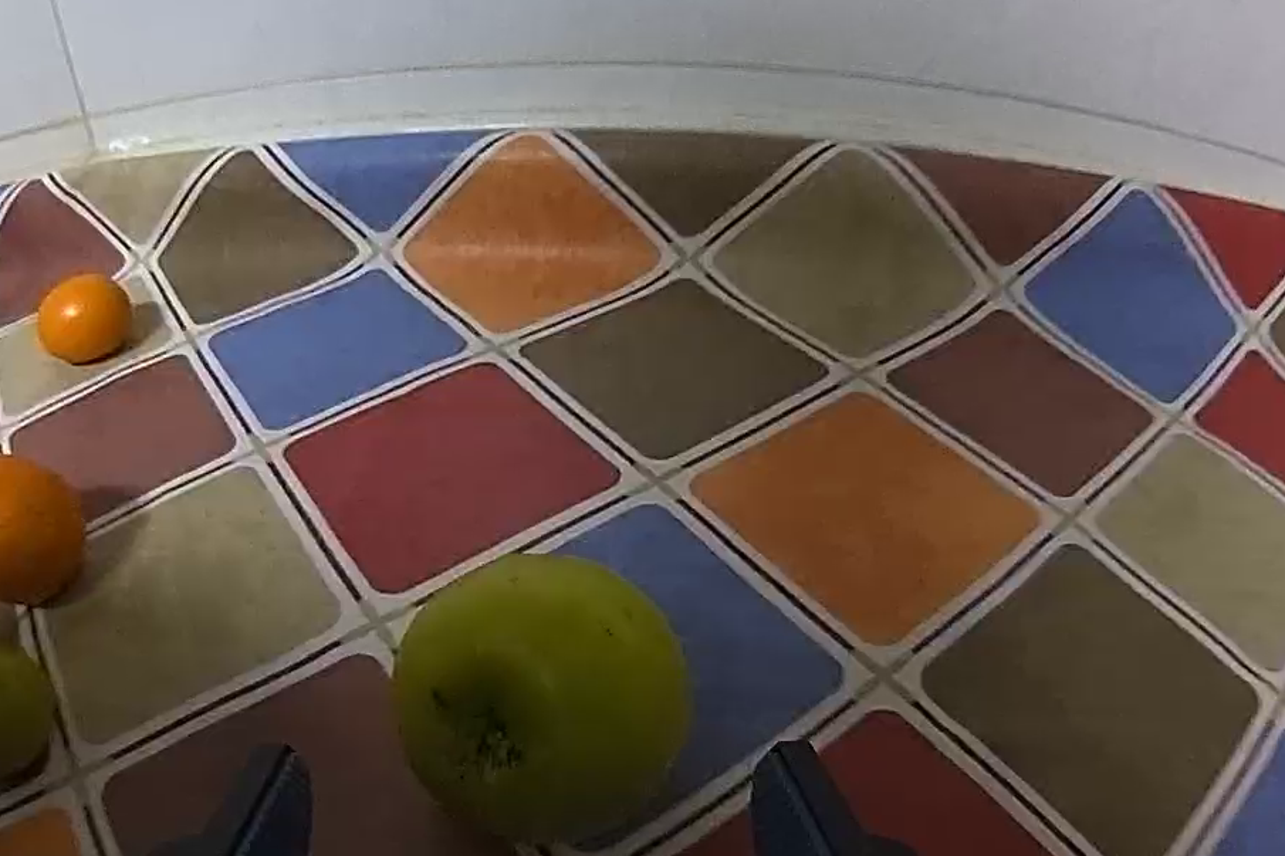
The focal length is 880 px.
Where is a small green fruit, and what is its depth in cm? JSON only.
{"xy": [537, 680], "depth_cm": 12.9}
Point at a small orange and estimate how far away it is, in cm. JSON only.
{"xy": [9, 520], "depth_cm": 18.2}
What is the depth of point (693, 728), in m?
0.17
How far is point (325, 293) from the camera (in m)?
0.30
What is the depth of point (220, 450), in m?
0.24
